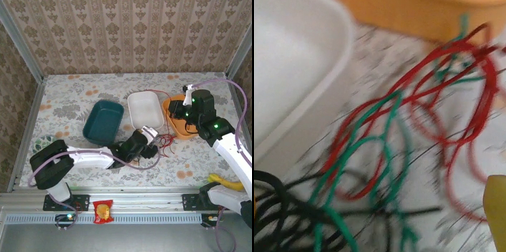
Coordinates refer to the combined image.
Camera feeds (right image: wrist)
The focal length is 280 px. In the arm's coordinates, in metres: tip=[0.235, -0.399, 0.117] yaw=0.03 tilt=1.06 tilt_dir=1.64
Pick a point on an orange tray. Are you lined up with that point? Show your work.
Orange tray: pixel (418, 1)
Spot straight below the gripper: (379, 234)
Offset right in the picture ≈ 0.035 m
Offset up in the picture ≈ 0.143 m
Picture right, in the arm's axes = (cos(yaw), sin(yaw)) = (cos(0.03), sin(0.03)) = (1.000, 0.030)
Picture up, in the arm's axes = (-sin(yaw), cos(yaw)) = (-0.030, 1.000)
Move = offset right × picture right + offset up × picture up = 0.035 × (1.000, 0.030) + 0.143 × (-0.030, 1.000) = (0.031, 0.144) m
Goal = tip + move = (0.235, -0.399) + (0.031, 0.144) = (0.266, -0.255) m
Distance to move = √(0.031² + 0.144²) = 0.147 m
Lined up (within 0.02 m)? 0.147 ≥ 0.02, so no
